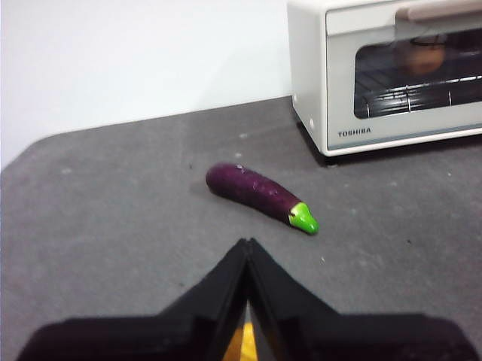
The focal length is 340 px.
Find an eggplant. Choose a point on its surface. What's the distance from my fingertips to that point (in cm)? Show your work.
Where the fingertips would meet: pixel (249, 263), depth ≈ 12.3 cm
Eggplant: pixel (260, 195), depth ≈ 37.9 cm
Ahead = object depth - fingertip depth = 37.9 - 12.3 = 25.6 cm
Right of the fingertips ≈ 1.4 cm
Down from the fingertips ≈ -1.4 cm
Distance = √(ahead² + right² + down²) = √(25.6² + 1.4² + (-1.4)²) = 25.7 cm
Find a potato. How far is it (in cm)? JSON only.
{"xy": [425, 56], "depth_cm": 38.8}
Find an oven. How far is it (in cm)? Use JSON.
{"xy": [309, 74], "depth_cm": 44.8}
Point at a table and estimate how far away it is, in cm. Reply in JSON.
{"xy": [113, 202], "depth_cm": 46.0}
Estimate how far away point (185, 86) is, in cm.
73.2
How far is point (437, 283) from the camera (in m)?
0.281
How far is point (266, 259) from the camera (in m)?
0.110
